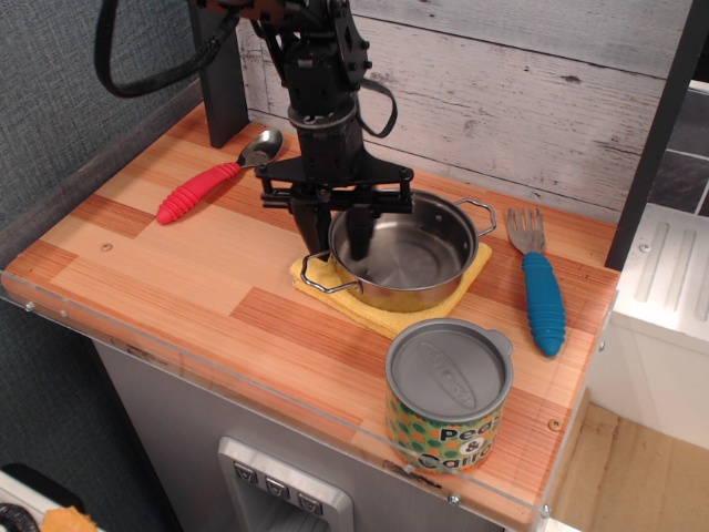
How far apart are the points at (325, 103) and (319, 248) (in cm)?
11.1
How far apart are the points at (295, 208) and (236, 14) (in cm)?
13.7
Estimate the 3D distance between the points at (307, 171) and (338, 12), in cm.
10.3
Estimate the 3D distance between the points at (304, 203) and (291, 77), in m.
0.09
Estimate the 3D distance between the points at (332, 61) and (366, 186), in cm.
8.8
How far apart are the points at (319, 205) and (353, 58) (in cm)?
10.3
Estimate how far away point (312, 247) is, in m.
0.46
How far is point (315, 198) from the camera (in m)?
0.44
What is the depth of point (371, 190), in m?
0.42
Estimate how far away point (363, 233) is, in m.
0.43
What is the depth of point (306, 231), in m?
0.45
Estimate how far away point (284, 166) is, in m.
0.43
